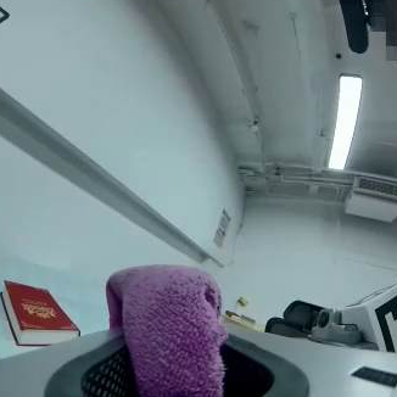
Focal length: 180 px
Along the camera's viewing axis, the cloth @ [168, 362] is 0.06m out.
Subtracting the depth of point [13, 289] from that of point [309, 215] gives 2.86m.
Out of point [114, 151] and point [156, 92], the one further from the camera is point [156, 92].
